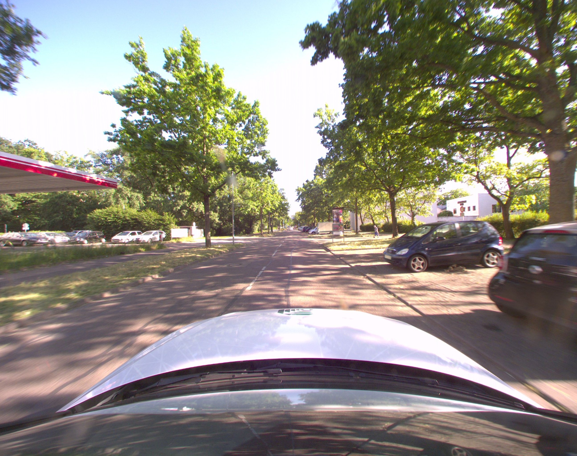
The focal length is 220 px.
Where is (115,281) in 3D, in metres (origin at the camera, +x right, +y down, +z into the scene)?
(-5.74, 1.77, 7.01)

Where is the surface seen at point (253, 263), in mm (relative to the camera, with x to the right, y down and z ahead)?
(-1738, 1614, 9613)

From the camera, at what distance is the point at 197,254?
1329 centimetres

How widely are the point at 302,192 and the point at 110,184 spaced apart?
117ft

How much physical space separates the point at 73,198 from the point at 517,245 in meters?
65.4

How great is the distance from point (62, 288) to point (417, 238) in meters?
10.9

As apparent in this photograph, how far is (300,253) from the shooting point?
42.1 feet

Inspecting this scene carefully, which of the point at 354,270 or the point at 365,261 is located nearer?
the point at 354,270

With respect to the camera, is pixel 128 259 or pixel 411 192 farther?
pixel 411 192

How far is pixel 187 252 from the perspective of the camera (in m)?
14.1

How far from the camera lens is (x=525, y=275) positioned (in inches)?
117

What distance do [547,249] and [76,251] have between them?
17704 millimetres

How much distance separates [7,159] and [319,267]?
16262 millimetres

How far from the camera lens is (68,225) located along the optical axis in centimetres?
4459

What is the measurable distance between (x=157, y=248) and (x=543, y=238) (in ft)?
69.3

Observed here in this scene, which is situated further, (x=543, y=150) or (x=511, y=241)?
(x=543, y=150)

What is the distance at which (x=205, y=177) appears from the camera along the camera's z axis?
16.6 metres

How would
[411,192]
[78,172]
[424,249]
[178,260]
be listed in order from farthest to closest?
1. [411,192]
2. [78,172]
3. [178,260]
4. [424,249]

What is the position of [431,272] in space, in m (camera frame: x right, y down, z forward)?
(4.36, 1.42, 6.78)

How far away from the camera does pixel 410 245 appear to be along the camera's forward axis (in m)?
7.19

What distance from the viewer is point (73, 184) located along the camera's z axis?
15658mm

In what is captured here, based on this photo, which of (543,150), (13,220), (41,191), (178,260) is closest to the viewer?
(543,150)

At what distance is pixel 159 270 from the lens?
8.58 m
